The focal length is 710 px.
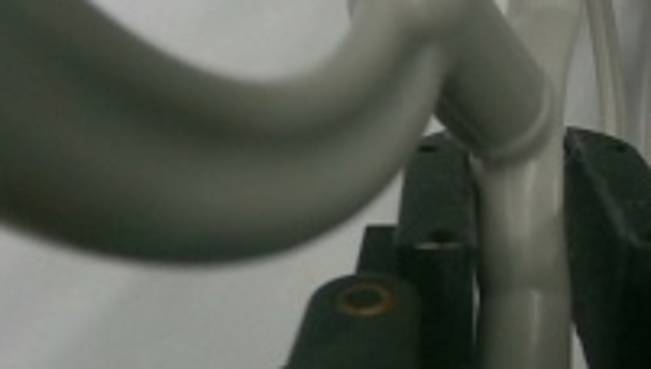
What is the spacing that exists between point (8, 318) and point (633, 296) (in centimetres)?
15.1

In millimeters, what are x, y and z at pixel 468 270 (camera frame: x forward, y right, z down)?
(76, 16, 9)

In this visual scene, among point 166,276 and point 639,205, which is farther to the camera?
point 166,276

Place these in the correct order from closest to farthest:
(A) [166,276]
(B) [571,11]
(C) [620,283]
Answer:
1. (C) [620,283]
2. (B) [571,11]
3. (A) [166,276]

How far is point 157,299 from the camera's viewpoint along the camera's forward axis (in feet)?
0.58

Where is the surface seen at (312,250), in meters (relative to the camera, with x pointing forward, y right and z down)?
(0.181, -0.002, 0.016)

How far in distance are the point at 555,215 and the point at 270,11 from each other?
0.14 meters

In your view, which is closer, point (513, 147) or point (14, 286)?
point (513, 147)

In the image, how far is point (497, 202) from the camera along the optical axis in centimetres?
8.8

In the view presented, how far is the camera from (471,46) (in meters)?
0.07

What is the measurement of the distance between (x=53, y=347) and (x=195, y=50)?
0.08 meters

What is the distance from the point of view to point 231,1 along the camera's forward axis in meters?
0.21

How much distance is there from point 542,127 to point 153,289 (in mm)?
118

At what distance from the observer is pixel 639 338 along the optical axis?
71 millimetres

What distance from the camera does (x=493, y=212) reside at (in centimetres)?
8.8

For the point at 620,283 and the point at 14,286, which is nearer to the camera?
the point at 620,283

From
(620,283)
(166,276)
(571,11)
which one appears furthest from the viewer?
(166,276)

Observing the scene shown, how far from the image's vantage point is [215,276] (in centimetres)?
18.0

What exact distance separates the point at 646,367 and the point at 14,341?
0.484 feet

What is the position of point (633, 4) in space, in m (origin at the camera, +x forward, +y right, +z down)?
(0.206, 0.097, -0.057)

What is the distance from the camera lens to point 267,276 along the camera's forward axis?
0.18 metres

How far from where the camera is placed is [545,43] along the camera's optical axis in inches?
3.98

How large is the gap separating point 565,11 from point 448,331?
5.7 cm
